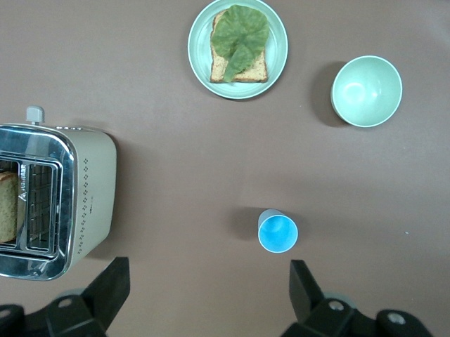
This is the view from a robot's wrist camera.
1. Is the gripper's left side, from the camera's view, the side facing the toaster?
yes
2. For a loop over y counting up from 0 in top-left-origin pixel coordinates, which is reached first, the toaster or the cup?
the toaster
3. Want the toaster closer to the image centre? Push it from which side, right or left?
left
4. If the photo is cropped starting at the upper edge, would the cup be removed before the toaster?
no
